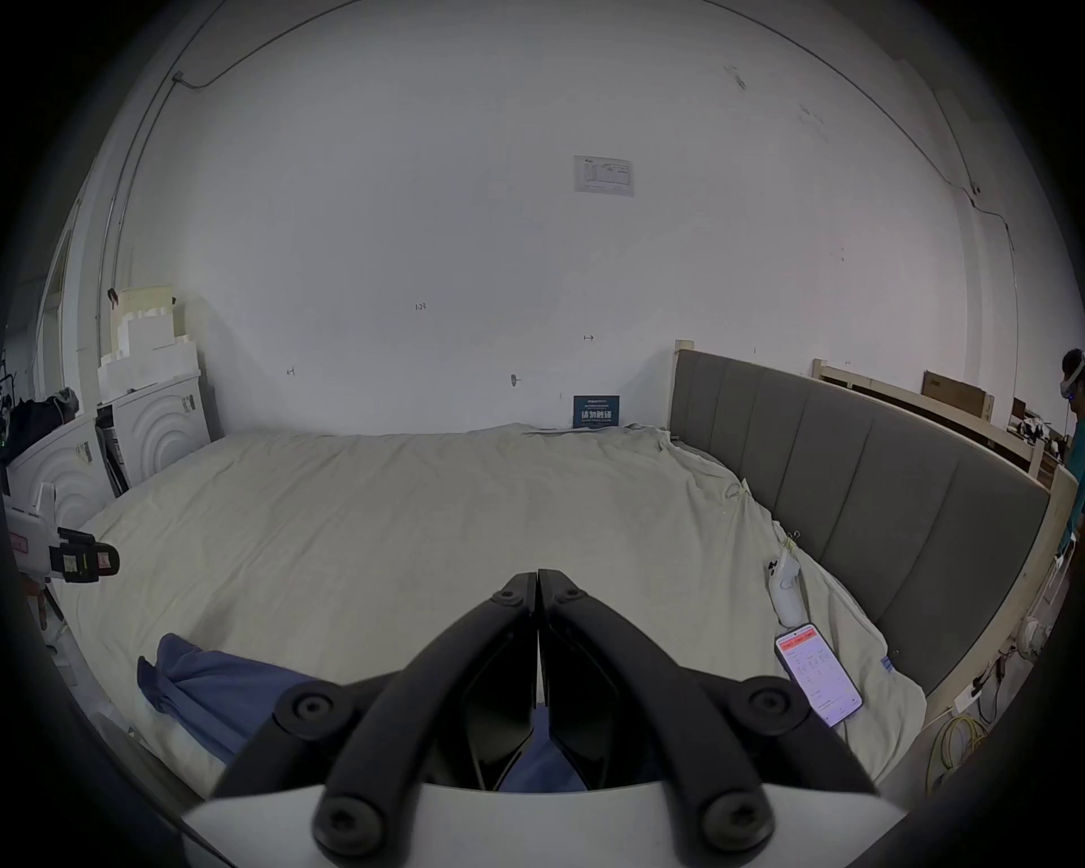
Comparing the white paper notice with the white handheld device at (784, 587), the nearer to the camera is the white handheld device.
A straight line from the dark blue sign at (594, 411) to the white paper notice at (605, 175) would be 91.0 cm long.
